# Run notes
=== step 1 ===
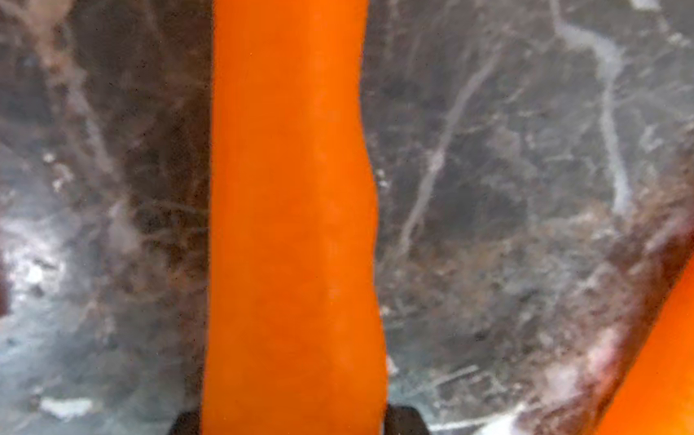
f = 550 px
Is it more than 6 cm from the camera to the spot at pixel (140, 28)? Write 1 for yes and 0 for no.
1
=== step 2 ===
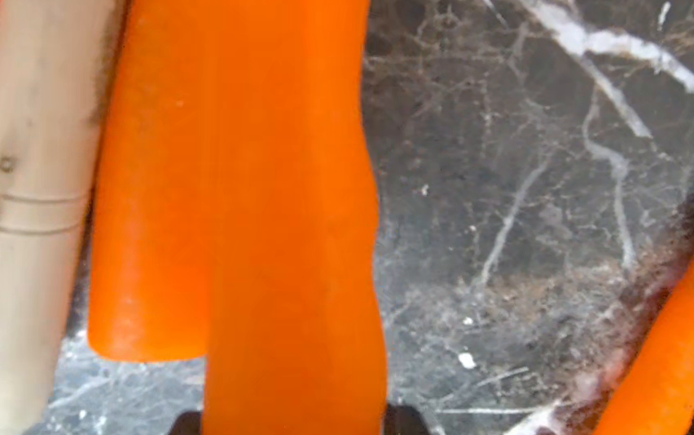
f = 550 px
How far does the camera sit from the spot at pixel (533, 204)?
15.2 cm
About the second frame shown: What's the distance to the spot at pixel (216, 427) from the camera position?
7.9 cm
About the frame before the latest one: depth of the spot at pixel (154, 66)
7.6 cm
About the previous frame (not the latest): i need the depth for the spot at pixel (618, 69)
9.4 cm
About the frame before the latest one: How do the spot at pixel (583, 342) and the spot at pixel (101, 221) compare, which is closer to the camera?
The spot at pixel (101, 221)
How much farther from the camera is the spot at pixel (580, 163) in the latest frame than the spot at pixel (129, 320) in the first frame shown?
5.8 cm
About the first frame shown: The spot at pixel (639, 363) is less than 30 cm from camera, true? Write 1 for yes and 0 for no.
1
